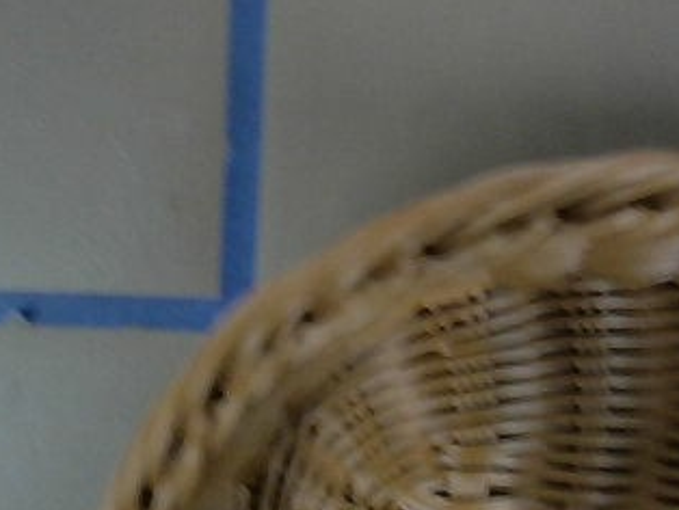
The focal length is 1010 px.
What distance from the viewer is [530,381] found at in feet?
0.878

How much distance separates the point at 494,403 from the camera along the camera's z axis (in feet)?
0.880

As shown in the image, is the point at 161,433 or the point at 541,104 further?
the point at 541,104

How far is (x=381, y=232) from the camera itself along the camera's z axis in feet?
0.665

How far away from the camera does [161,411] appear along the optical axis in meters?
0.207

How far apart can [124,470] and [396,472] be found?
8.8 centimetres

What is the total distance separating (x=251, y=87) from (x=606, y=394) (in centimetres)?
12.4

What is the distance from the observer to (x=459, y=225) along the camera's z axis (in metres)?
0.202

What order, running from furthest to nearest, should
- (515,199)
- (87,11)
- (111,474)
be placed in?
(111,474)
(87,11)
(515,199)

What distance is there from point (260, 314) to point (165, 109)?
0.282 feet

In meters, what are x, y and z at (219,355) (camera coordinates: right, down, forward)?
(-0.024, 0.020, 0.203)

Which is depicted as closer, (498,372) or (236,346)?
(236,346)

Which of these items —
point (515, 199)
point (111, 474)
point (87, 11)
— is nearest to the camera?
point (515, 199)

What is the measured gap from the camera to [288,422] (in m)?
0.264

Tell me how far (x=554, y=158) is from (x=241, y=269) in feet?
0.293

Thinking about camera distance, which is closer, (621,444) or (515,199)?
(515,199)

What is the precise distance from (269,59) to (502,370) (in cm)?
10.2

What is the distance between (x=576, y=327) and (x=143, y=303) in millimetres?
116

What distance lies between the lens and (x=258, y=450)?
0.260 m

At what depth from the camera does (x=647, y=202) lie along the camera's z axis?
0.672 feet

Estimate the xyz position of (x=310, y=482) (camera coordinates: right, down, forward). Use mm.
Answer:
(-8, 62, 269)

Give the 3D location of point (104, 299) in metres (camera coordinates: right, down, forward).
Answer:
(-0.065, 0.012, 0.274)

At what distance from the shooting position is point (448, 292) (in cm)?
26.0
